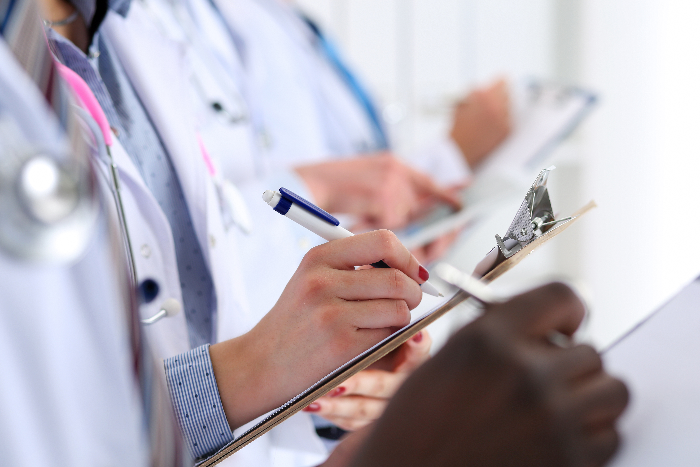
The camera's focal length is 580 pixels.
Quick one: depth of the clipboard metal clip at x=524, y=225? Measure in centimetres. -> 36 centimetres, roughly.
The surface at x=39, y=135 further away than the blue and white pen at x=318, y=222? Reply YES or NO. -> NO
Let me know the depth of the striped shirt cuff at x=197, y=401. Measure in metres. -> About 0.42 metres.
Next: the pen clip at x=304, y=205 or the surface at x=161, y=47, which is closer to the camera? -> It looks like the pen clip at x=304, y=205 is nearer.
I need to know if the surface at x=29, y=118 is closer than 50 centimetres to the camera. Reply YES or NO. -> YES
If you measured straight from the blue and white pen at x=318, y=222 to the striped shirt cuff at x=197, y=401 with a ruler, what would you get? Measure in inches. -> My estimate is 6 inches.
